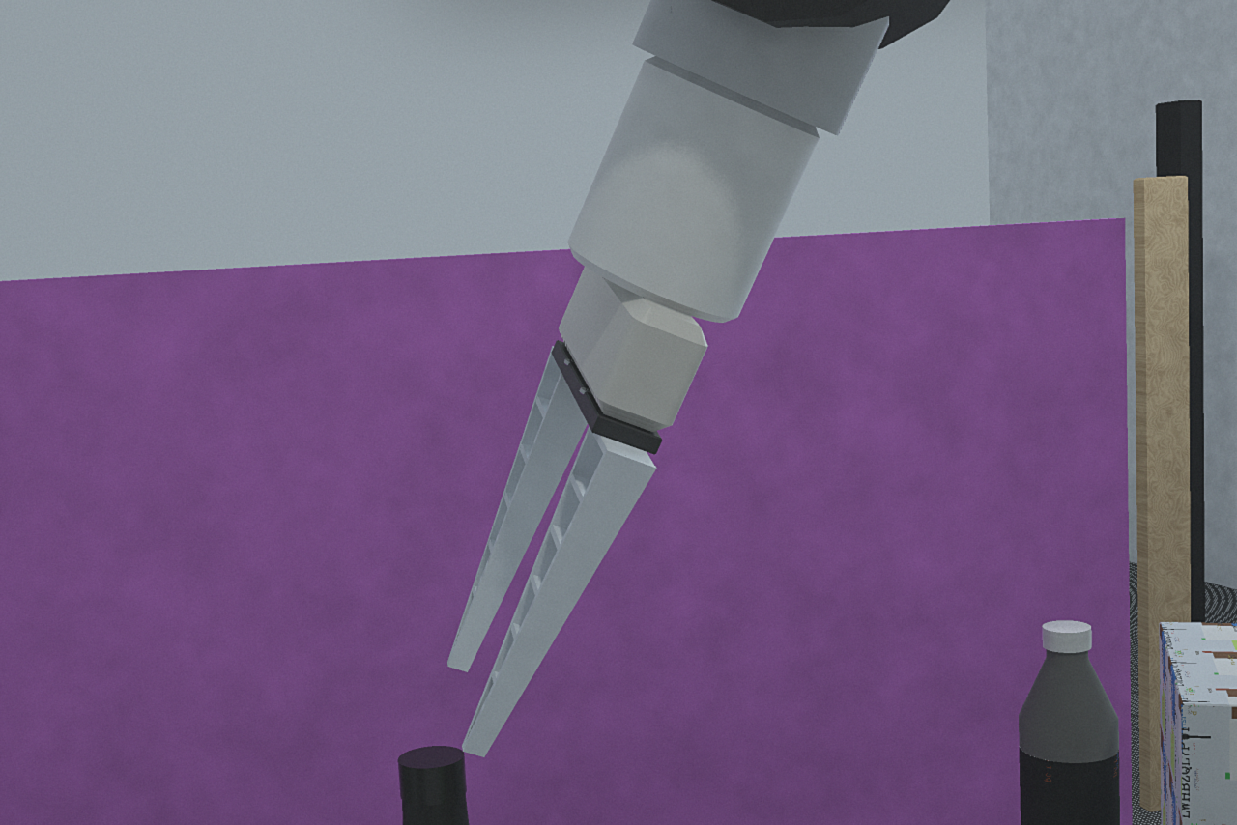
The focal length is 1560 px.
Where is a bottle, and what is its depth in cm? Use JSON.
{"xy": [1068, 737], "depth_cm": 97.4}
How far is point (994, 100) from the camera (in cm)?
596.8
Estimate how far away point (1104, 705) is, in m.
0.98
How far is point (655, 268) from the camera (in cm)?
49.9
